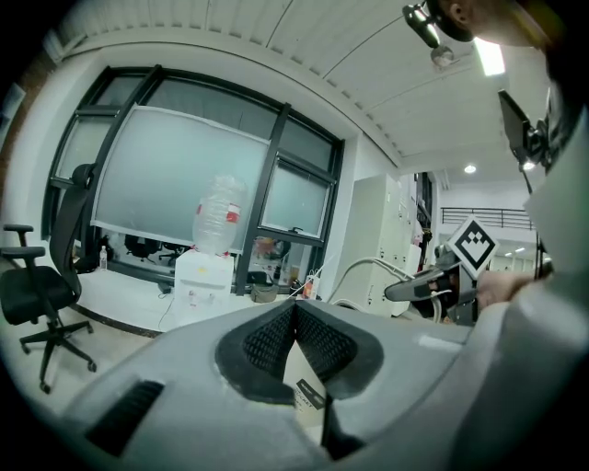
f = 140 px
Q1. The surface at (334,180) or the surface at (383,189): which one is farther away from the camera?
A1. surface at (334,180)

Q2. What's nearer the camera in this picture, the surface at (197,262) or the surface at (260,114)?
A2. surface at (197,262)

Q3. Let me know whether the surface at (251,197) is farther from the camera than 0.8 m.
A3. Yes

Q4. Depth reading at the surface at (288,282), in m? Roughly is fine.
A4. 1.8

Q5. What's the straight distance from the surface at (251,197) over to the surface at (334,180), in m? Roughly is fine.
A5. 1.1

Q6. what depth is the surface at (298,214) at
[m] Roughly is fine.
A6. 1.6

